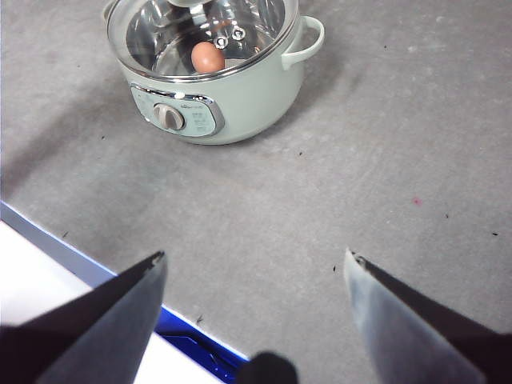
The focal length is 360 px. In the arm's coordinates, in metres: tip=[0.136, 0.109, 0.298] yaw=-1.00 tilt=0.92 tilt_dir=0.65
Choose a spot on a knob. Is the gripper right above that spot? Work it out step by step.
Knob: at (168, 115)
Spot straight below the gripper: (284, 352)
Gap right in the image ≈ -0.132 m
Gap up in the image ≈ 0.263 m
Image right, in the arm's axes = (cos(yaw), sin(yaw)) = (cos(-1.00), sin(-1.00)) = (0.540, -0.841)
Image up, in the arm's axes = (-sin(yaw), cos(yaw)) = (0.841, 0.540)
Move = gap right × image right + gap up × image up = -0.132 × (0.540, -0.841) + 0.263 × (0.841, 0.540) = (0.150, 0.253) m
Goal = tip + move = (0.136, 0.109) + (0.150, 0.253) = (0.286, 0.362) m
Distance to move = √(0.150² + 0.253²) = 0.294 m
Lined up (within 0.02 m)? 0.294 ≥ 0.02, so no
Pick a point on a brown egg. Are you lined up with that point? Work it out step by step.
Brown egg: at (206, 58)
Spot straight below the gripper: (284, 352)
Gap right in the image ≈ -0.093 m
Gap up in the image ≈ 0.360 m
Image right, in the arm's axes = (cos(yaw), sin(yaw)) = (cos(-1.00), sin(-1.00)) = (0.540, -0.841)
Image up, in the arm's axes = (-sin(yaw), cos(yaw)) = (0.841, 0.540)
Move = gap right × image right + gap up × image up = -0.093 × (0.540, -0.841) + 0.360 × (0.841, 0.540) = (0.253, 0.273) m
Goal = tip + move = (0.136, 0.109) + (0.253, 0.273) = (0.389, 0.382) m
Distance to move = √(0.253² + 0.273²) = 0.372 m
Lined up (within 0.02 m)? 0.372 ≥ 0.02, so no
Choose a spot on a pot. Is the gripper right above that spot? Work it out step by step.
Pot: at (225, 104)
Spot straight below the gripper: (284, 352)
Gap right in the image ≈ -0.062 m
Gap up in the image ≈ 0.268 m
Image right, in the arm's axes = (cos(yaw), sin(yaw)) = (cos(-1.00), sin(-1.00)) = (0.540, -0.841)
Image up, in the arm's axes = (-sin(yaw), cos(yaw)) = (0.841, 0.540)
Move = gap right × image right + gap up × image up = -0.062 × (0.540, -0.841) + 0.268 × (0.841, 0.540) = (0.192, 0.197) m
Goal = tip + move = (0.136, 0.109) + (0.192, 0.197) = (0.328, 0.306) m
Distance to move = √(0.192² + 0.197²) = 0.275 m
Lined up (within 0.02 m)? 0.275 ≥ 0.02, so no
